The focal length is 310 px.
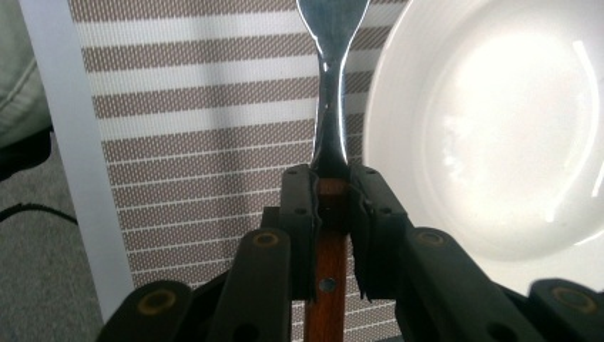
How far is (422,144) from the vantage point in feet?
0.58

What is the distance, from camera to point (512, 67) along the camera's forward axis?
179 millimetres

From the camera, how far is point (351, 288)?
0.665ft

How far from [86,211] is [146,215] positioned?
31 millimetres

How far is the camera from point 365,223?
7.9 cm

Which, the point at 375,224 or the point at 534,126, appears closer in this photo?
the point at 375,224

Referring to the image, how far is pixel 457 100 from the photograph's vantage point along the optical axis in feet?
0.59

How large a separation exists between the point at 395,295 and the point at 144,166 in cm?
14.4

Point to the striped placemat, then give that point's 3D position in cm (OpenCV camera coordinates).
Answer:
(200, 143), at (-5.5, -1.5, 16.9)

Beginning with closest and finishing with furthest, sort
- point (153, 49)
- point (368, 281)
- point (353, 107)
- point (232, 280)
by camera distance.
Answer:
1. point (232, 280)
2. point (368, 281)
3. point (153, 49)
4. point (353, 107)

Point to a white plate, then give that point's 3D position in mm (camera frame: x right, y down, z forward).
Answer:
(497, 128), at (120, -26, 188)

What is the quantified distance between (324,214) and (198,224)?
11.0 centimetres

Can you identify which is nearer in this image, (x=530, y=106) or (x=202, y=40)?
(x=202, y=40)

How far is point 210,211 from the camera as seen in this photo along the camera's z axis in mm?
179

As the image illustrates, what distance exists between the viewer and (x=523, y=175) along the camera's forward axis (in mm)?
196

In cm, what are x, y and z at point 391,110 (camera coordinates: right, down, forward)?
(4.3, -2.9, 15.0)

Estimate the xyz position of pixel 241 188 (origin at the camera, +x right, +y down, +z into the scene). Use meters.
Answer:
(-0.034, 0.010, 0.178)

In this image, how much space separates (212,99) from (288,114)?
41 millimetres

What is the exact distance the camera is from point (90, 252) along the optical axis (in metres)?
0.17
